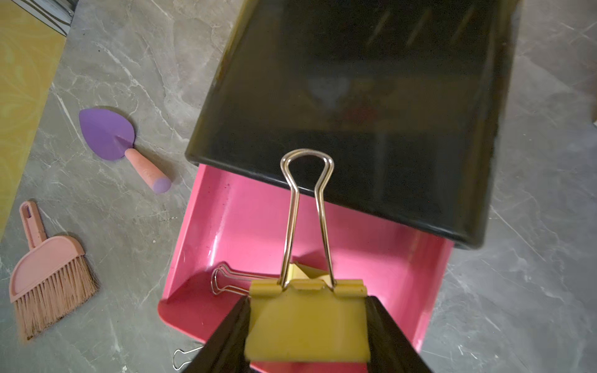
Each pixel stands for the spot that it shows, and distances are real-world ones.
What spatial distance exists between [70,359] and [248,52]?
0.46 meters

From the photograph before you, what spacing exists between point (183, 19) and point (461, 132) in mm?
481

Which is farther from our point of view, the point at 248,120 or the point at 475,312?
the point at 475,312

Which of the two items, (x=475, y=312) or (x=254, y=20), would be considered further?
(x=475, y=312)

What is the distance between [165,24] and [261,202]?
42.1 cm

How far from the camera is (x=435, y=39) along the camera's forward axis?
12.3cm

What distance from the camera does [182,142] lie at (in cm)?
33.8

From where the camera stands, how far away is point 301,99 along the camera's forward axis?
0.13 meters

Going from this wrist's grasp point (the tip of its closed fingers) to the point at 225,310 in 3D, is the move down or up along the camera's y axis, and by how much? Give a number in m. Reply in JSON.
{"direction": "down", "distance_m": 0.040}

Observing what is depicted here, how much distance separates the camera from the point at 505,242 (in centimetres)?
26.5

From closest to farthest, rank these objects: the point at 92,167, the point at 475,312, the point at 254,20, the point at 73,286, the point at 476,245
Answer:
the point at 476,245, the point at 254,20, the point at 475,312, the point at 73,286, the point at 92,167

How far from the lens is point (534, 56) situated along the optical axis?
0.30 metres

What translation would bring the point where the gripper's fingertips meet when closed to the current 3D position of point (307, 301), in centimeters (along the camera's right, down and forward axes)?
(0.1, -0.9, -1.3)

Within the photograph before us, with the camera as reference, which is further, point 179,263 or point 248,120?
point 179,263

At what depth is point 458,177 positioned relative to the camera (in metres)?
0.11

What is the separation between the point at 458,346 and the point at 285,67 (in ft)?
1.11

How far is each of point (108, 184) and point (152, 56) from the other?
222 millimetres

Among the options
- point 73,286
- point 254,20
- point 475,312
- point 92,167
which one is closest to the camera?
point 254,20

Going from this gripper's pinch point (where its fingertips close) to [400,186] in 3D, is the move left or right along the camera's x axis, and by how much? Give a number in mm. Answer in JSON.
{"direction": "right", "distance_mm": 51}

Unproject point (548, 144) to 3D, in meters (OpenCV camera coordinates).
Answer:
(0.325, -0.054, 0.280)

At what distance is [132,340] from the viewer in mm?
292

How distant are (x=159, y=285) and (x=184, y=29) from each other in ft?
1.32

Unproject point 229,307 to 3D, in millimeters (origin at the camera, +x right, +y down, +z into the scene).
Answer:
(-60, 90, 167)

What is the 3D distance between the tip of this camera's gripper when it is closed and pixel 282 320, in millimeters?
19

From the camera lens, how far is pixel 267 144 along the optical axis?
12.4cm

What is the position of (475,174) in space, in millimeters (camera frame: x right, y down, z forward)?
(91, -6, 113)

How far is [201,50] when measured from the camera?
365 mm
